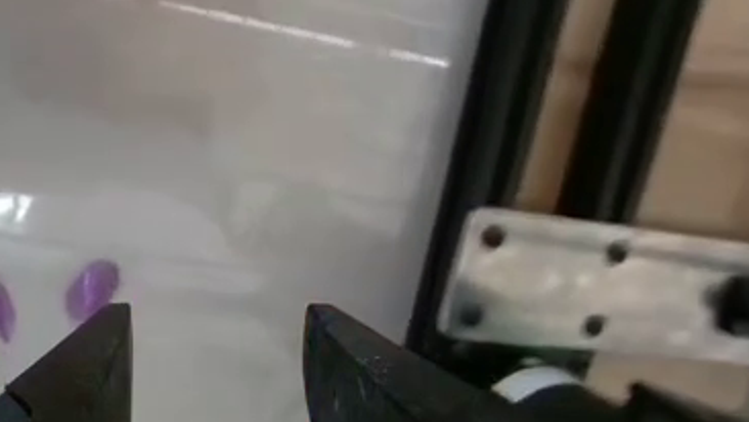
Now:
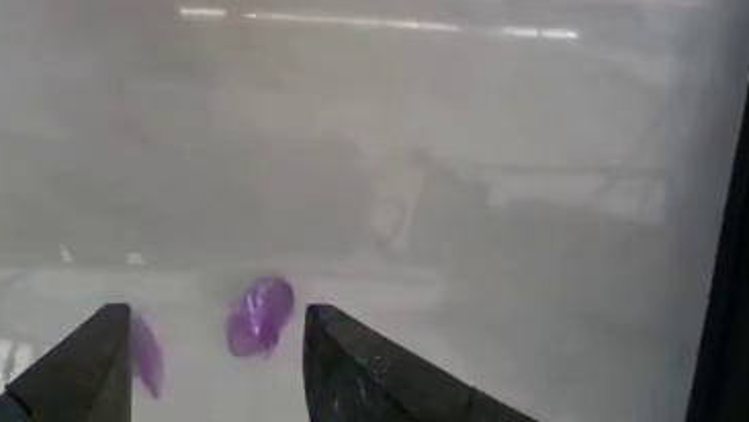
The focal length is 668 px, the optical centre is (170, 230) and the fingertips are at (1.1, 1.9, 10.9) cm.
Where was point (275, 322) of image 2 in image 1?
[105, 294]
